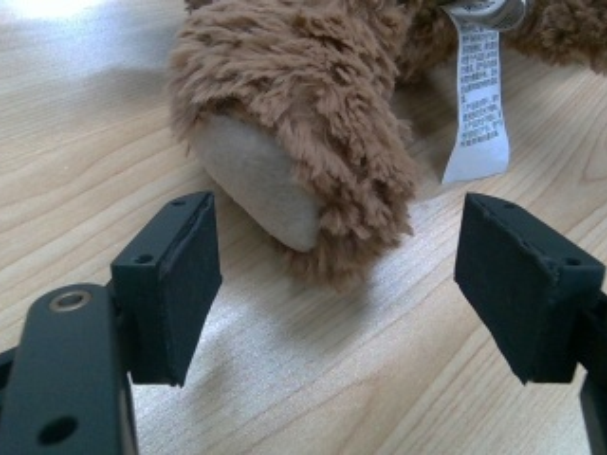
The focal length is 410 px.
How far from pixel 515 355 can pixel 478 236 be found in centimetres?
2.8

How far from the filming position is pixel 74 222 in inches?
5.77

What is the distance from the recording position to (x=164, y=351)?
7.6 centimetres

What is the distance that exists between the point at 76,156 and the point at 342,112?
11.1 centimetres

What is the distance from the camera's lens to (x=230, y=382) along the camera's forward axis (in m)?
0.12

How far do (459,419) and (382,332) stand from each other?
34 mm

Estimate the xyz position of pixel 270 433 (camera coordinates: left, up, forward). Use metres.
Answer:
(0.009, -0.058, 0.116)

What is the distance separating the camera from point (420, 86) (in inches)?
8.34

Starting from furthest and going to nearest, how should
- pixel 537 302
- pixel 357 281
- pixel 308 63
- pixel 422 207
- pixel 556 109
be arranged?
pixel 556 109 → pixel 422 207 → pixel 357 281 → pixel 308 63 → pixel 537 302

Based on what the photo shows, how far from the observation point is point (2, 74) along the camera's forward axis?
18.4 cm

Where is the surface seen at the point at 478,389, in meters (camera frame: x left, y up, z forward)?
(-0.056, -0.052, 0.129)

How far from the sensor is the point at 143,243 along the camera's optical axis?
8.0 centimetres

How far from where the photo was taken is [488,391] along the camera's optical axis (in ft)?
0.42

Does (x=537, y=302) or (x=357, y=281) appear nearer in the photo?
(x=537, y=302)

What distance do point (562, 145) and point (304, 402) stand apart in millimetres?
177

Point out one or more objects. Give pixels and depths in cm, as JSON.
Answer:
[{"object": "label", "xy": [478, 105], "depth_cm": 16.5}]

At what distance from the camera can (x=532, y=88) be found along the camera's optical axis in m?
0.22

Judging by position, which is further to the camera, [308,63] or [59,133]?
[59,133]
